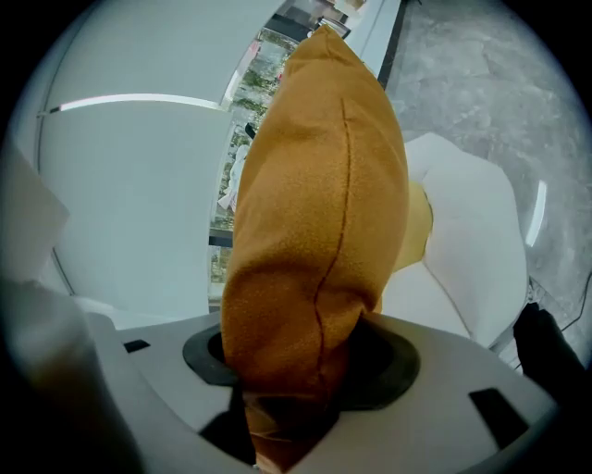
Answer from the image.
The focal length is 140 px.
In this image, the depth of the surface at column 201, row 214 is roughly 747 mm.
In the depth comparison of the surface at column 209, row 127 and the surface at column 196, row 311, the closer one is the surface at column 209, row 127.
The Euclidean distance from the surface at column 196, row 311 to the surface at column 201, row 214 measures 985 mm.
